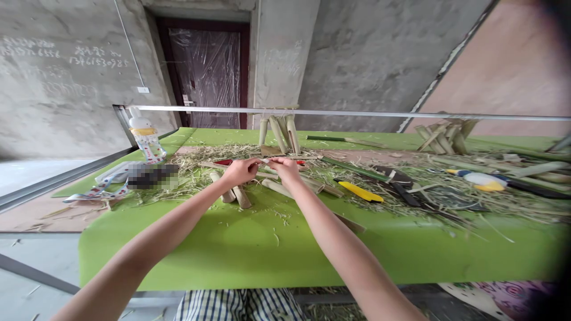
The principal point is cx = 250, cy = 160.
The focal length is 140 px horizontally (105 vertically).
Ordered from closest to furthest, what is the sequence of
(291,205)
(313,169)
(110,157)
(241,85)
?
(291,205)
(313,169)
(110,157)
(241,85)

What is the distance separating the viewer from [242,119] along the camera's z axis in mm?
1985

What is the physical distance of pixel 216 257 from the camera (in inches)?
10.03

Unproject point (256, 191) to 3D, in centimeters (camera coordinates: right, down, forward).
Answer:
(1.7, 12.2, 41.4)

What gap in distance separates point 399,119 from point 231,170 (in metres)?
3.782

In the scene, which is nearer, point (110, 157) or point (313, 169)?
point (313, 169)

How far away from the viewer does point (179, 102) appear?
1.908 metres

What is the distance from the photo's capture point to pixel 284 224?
0.302 m

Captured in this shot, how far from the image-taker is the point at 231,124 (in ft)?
7.104

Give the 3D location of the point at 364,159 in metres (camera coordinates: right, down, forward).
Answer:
(0.561, 0.000, 0.704)

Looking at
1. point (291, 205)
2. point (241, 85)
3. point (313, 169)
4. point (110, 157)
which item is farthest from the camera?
point (241, 85)

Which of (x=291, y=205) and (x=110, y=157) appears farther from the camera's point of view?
(x=110, y=157)

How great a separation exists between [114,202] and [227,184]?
0.314 meters

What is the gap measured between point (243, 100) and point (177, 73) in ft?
2.814

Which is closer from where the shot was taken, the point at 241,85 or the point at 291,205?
the point at 291,205

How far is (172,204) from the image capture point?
1.160ft

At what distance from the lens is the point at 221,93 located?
191.5 centimetres

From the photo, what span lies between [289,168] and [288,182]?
0.144 feet

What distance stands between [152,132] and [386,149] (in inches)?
50.83

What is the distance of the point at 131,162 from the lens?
529 mm

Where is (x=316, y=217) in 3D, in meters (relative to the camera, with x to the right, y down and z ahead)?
(0.128, 0.150, 0.280)

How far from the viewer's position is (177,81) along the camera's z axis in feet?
5.660

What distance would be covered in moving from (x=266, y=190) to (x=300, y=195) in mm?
129
